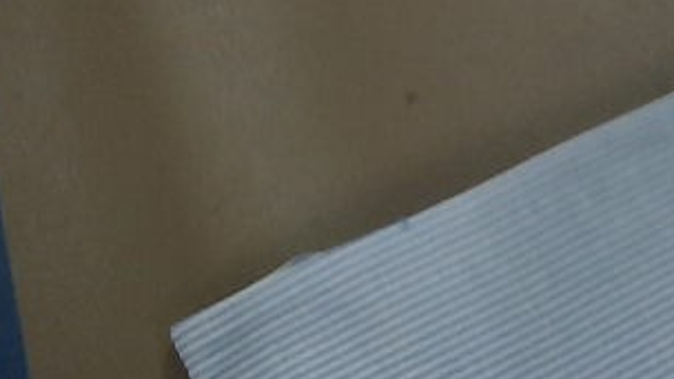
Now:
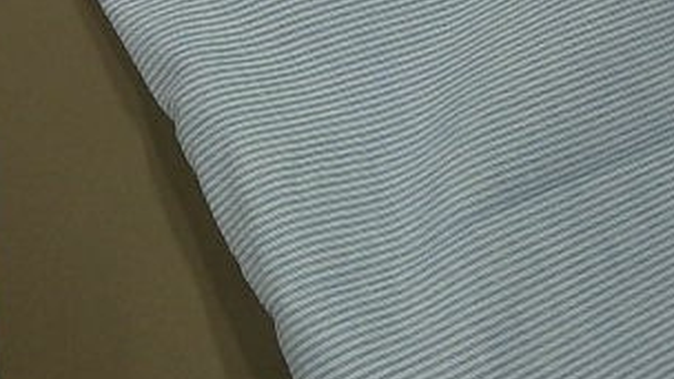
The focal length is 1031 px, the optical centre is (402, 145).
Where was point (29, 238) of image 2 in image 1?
out of view
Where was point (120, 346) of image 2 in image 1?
out of view
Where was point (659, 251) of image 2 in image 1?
out of view
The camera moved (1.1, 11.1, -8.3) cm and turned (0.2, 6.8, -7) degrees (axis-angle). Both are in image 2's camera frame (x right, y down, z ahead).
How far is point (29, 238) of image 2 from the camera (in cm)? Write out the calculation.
In image 1: out of view, so can't triangulate
Estimated depth ~ 29.4 cm
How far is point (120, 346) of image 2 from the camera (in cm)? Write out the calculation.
In image 1: out of view, so can't triangulate
Estimated depth ~ 28.8 cm
